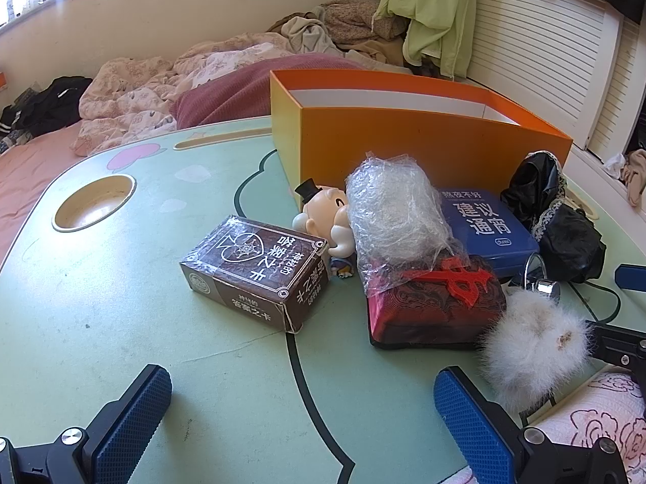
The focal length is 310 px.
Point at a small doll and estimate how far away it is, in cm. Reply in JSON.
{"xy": [329, 214], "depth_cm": 14.4}
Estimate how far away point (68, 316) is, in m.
0.131
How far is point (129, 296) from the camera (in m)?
0.141
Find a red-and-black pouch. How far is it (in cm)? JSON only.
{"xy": [435, 306], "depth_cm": 11.5}
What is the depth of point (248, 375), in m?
0.116
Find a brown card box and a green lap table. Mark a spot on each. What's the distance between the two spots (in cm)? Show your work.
Brown card box: pixel (252, 270), depth: about 12.8 cm
Green lap table: pixel (100, 321), depth: about 13.0 cm
Offset in the image plane: about 8.3 cm
Depth offset = 13.0 - 12.8 = 0.2 cm
Total distance = sqrt(offset in the image plane^2 + depth offset^2) = sqrt(8.3^2 + 0.2^2) = 8.3 cm
